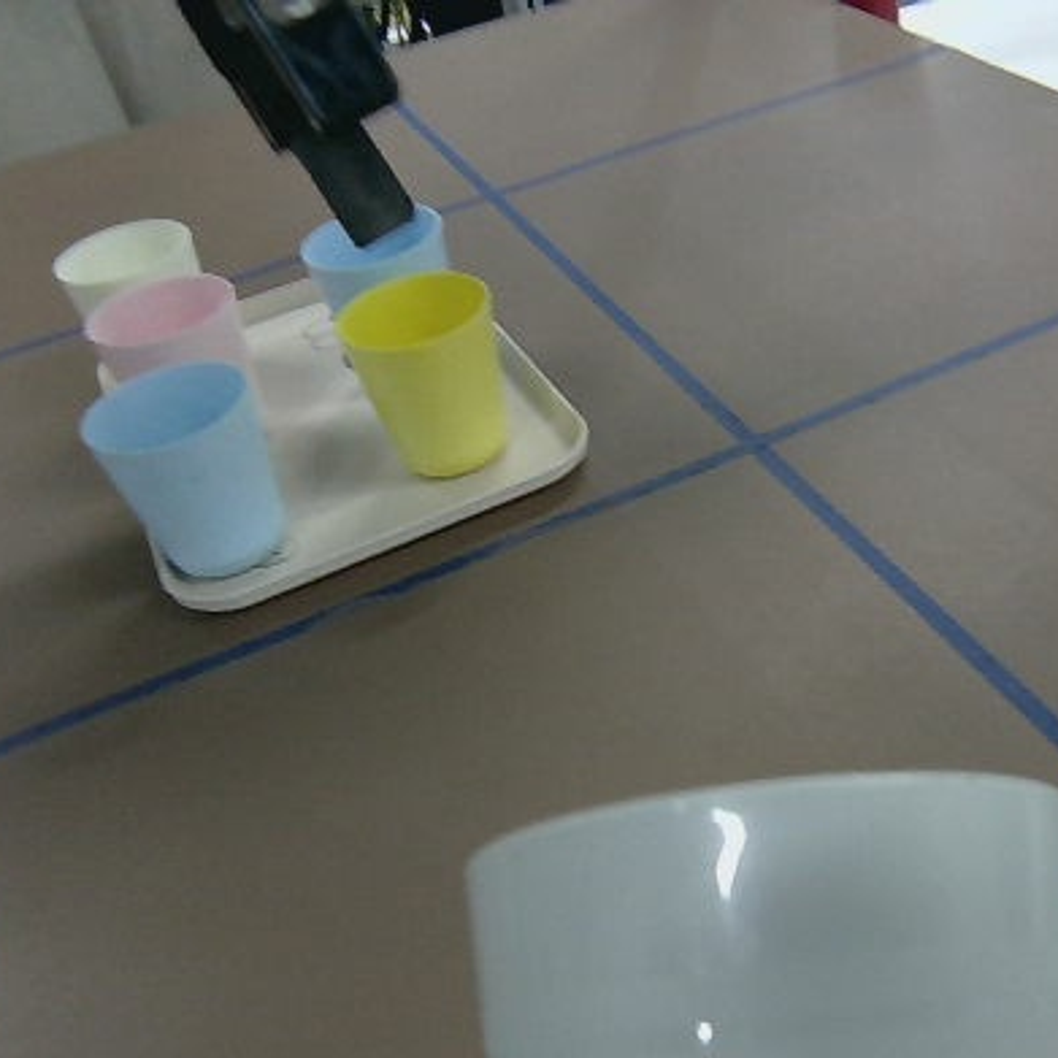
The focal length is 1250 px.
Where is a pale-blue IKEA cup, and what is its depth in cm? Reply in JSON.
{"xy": [342, 269], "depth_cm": 66.7}
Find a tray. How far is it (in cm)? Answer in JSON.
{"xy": [355, 501], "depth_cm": 64.6}
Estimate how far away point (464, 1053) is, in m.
0.408
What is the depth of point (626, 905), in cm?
11.9
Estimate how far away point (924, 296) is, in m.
0.727
